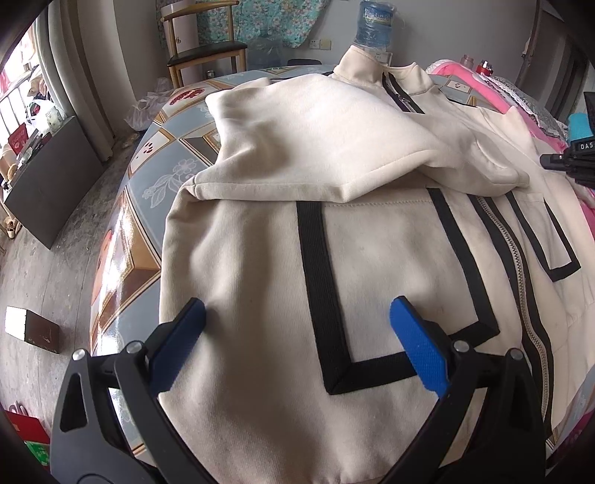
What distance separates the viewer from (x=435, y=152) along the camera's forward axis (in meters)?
0.130

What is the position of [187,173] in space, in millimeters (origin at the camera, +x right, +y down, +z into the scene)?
(-95, -55, 176)

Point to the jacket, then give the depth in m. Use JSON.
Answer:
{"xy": [260, 261], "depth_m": 0.126}

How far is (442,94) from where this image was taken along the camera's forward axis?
30.3cm

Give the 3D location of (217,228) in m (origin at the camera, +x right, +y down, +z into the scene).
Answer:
(-0.050, -0.005, 0.135)

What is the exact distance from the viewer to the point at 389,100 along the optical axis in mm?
257

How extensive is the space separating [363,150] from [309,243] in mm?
81

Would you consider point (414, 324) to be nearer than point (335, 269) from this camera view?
Yes

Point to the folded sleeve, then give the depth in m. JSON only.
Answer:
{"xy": [316, 149], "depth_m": 0.170}

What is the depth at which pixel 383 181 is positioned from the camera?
141 mm

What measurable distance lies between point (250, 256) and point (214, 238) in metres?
0.026

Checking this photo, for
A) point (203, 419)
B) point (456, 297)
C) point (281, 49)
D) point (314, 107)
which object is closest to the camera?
point (203, 419)

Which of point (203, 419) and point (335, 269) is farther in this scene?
point (335, 269)

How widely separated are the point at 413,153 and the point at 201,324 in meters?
0.166

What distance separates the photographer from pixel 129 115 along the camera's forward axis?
940 mm

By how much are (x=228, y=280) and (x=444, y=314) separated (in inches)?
4.92

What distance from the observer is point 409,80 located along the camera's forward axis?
11.64 inches

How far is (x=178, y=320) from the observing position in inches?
3.34

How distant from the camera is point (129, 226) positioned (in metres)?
0.147
